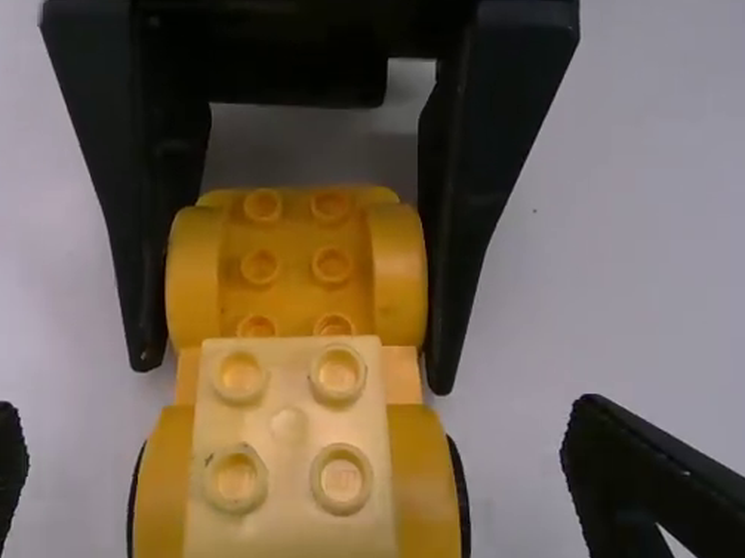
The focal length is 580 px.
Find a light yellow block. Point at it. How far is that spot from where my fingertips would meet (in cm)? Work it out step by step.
Where the fingertips would meet: pixel (295, 431), depth ≈ 9.5 cm
Light yellow block: pixel (291, 456), depth ≈ 9.4 cm
Ahead = object depth - fingertip depth = 9.4 - 9.5 = -0.1 cm
Right of the fingertips ≈ -0.1 cm
Down from the fingertips ≈ 0.4 cm
Distance = √(ahead² + right² + down²) = √((-0.1)² + (-0.1)² + 0.4²) = 0.4 cm
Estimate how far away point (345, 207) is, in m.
0.133
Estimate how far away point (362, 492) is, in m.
0.090
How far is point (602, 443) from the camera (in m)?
0.083
